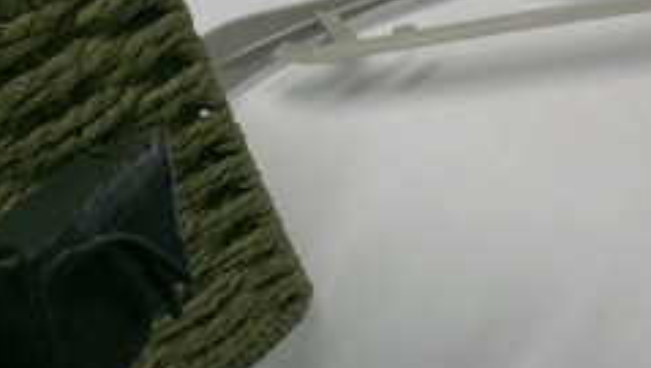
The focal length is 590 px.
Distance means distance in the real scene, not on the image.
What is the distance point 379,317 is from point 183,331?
0.06m

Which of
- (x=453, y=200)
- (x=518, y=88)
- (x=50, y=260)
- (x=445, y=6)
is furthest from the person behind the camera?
(x=445, y=6)

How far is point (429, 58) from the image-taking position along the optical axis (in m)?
0.27

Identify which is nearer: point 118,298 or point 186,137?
point 118,298

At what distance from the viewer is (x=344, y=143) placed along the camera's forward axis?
24.0 cm

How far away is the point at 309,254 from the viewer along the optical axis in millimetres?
201

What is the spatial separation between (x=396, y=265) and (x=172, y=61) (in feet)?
0.31

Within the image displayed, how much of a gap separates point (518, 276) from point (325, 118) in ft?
0.38

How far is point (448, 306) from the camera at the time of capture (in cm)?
17.2

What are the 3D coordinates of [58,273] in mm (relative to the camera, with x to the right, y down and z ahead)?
(-30, 10, 71)

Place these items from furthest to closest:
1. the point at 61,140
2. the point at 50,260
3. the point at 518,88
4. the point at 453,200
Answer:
the point at 518,88, the point at 453,200, the point at 61,140, the point at 50,260

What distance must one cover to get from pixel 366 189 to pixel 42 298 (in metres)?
0.16

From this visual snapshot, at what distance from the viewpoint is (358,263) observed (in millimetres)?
193

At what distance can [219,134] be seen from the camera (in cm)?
14.4

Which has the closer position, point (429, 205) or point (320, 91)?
point (429, 205)

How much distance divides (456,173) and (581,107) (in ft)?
0.20

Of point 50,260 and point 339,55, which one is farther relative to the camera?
point 339,55

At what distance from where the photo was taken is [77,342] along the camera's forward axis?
2.89 inches

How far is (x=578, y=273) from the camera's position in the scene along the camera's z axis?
168 mm

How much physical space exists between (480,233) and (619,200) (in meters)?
0.05

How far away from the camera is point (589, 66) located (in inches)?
9.42

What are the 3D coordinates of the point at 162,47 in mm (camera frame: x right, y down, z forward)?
(-33, -28, 127)

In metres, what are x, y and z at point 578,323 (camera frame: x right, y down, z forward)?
(0.070, 0.039, 0.157)
